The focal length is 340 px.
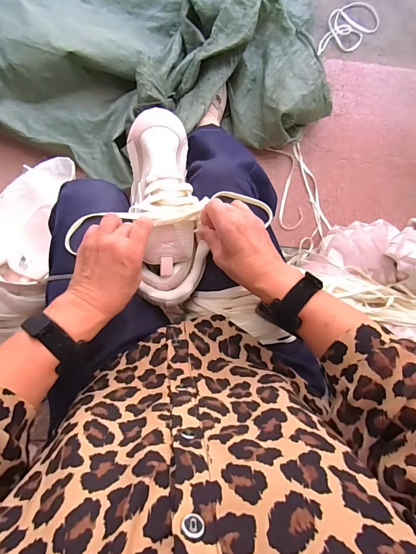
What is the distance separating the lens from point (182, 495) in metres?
0.194

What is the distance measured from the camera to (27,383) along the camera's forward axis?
285mm

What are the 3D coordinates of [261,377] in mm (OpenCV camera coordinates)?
(54, 100, 340)

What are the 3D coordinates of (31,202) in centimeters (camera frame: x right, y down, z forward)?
(-30.8, -13.0, 58.4)

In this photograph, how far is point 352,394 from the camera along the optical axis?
0.290 m

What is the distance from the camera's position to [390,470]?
0.254 m

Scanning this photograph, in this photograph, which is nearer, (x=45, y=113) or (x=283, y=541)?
(x=283, y=541)

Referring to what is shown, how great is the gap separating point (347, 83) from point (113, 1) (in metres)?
0.610

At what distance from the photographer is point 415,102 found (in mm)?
915

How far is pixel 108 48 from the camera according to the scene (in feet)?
2.330

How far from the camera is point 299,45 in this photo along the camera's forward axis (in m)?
0.753

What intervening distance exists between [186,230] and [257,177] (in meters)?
0.186

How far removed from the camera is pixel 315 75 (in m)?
0.750

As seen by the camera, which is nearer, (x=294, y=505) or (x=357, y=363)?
(x=294, y=505)

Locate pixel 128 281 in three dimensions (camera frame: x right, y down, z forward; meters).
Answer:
(-0.083, 0.005, 0.354)

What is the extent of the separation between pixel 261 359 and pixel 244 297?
3.09 inches

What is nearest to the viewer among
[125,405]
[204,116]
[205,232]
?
[125,405]

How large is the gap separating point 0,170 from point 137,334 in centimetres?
67.3

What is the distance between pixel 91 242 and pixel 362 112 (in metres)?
0.867

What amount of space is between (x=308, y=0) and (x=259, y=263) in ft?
2.620

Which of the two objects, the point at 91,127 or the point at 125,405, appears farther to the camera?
the point at 91,127

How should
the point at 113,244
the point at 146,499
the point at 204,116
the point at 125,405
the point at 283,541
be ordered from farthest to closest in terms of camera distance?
1. the point at 204,116
2. the point at 113,244
3. the point at 125,405
4. the point at 146,499
5. the point at 283,541

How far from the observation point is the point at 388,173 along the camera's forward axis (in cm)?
91.6
